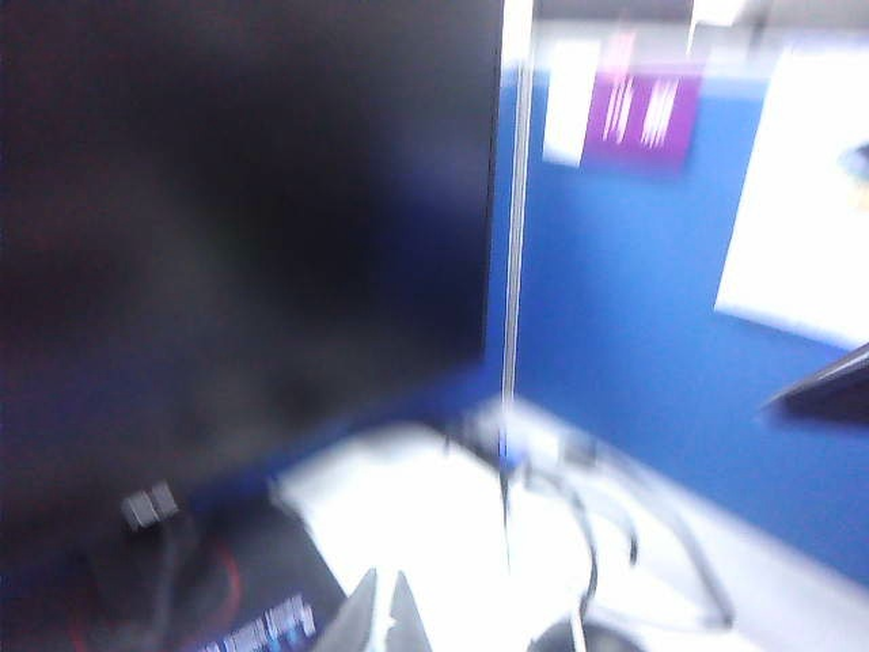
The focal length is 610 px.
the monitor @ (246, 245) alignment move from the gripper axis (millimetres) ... left by 118, down by 62
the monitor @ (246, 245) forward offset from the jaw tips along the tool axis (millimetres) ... 295
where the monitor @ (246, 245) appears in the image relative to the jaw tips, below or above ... above
